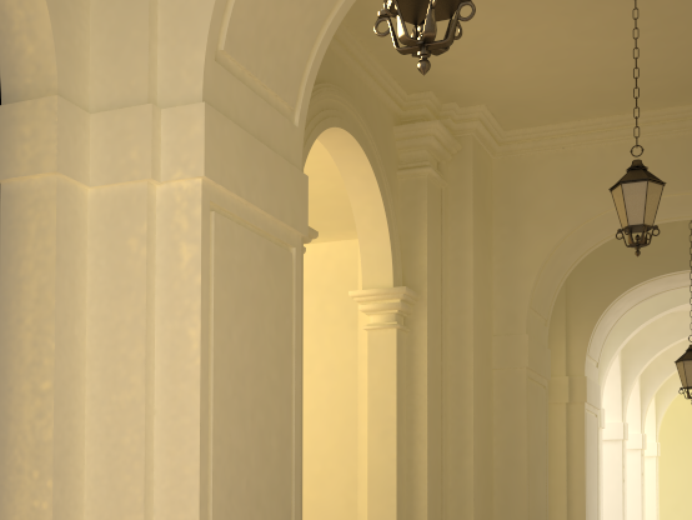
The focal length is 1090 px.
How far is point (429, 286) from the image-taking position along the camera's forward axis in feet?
42.6

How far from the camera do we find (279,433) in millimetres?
7013

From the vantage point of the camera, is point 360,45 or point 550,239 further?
point 550,239

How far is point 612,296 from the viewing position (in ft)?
60.3

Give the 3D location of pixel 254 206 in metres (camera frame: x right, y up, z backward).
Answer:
(-0.57, 0.32, -6.94)

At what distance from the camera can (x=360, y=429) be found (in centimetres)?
1283

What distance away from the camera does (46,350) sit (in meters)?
6.06

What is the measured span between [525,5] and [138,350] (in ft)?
21.5

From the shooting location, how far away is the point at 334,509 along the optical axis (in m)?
19.3

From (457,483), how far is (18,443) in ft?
26.0

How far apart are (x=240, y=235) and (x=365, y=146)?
216 inches

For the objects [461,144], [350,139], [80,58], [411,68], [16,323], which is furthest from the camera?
[461,144]

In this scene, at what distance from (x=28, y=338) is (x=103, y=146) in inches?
47.3

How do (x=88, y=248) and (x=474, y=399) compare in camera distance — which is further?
(x=474, y=399)

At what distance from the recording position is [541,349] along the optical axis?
48.8 feet

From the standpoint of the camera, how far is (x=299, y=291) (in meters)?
7.53

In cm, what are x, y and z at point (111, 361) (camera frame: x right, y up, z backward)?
(-134, -58, -624)

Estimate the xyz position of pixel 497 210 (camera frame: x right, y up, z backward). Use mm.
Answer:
(1961, 604, -14677)

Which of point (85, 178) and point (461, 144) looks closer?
point (85, 178)

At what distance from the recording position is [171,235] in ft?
20.9

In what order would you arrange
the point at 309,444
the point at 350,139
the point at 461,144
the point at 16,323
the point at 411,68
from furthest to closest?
the point at 309,444
the point at 461,144
the point at 411,68
the point at 350,139
the point at 16,323

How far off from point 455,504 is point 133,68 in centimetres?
799

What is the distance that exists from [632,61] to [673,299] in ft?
37.8
